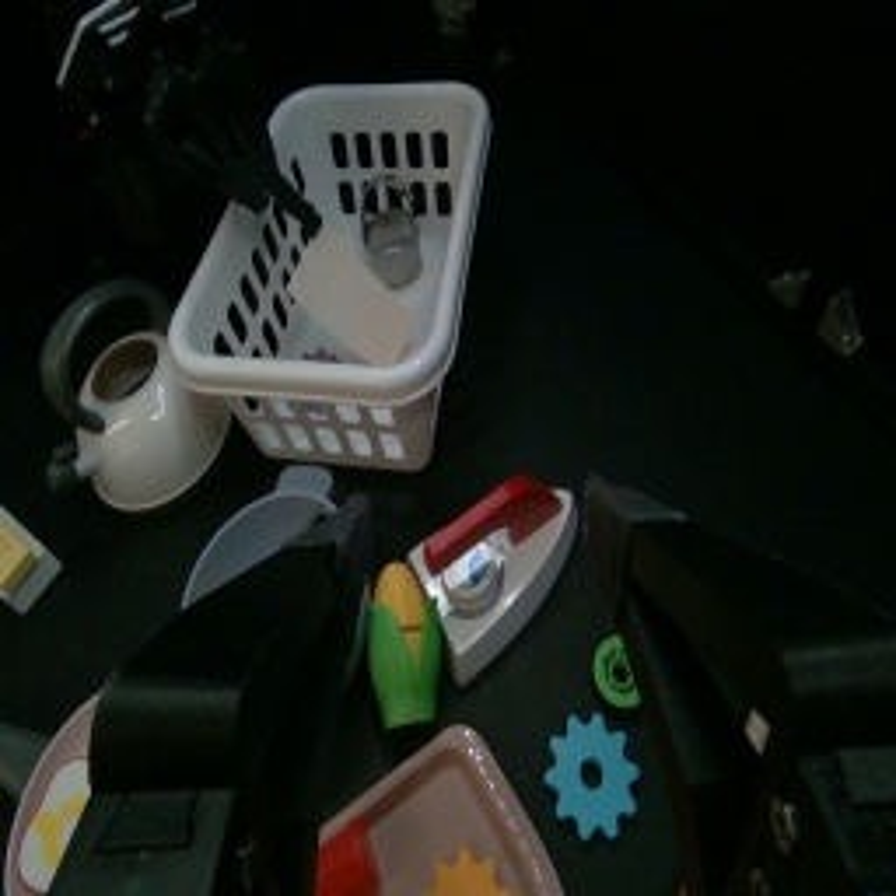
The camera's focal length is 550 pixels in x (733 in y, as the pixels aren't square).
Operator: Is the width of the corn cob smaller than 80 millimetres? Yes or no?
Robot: yes
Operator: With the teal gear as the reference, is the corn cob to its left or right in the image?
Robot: left
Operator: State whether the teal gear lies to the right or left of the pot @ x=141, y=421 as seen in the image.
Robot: right
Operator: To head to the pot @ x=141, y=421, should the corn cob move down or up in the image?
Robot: up
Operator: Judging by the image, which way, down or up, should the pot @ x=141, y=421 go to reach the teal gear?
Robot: down
